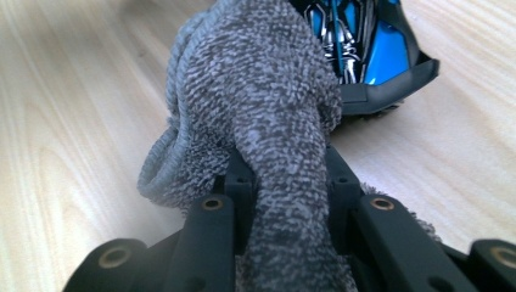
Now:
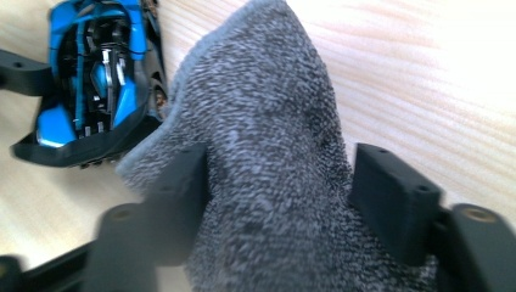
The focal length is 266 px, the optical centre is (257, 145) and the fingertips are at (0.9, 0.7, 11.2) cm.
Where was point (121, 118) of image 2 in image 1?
[387, 71]
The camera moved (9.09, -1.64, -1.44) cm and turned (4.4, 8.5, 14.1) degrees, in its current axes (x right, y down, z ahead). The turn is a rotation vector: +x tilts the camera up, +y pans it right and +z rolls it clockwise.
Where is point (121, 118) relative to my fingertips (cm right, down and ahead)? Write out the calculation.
Match in image 1: (387, 71)
Lens distortion: small
With the camera's turn undone = (387, 71) rotated by (-4.4, -8.5, -14.1) degrees = (322, 73)
Disparity in x = 322 - 121 = 201 px
Pixels from centre = 322 - 257 = 65 px
Depth = (focal length * move right - pixels from centre * move ahead) / disparity = (266 * 9.09 - 65 * (-1.44)) / 201 = (2417.94 - (-93.6)) / 201 = 2511.54 / 201 = 12.5 cm
Right of the camera = (x - centre x) * depth / focal length = (121 - 257) * 12.5 / 266 = -6.4 cm
Down from the camera = (y - centre y) * depth / focal length = (118 - 145) * 12.5 / 266 = -1.3 cm
From the fingertips = (right, down, depth) - fingertips = (-6.4, -1.3, 12.5) - (0.9, 0.7, 11.2) = (-7.3, -2.0, 1.3) cm
Is that point where the fingertips would close? no
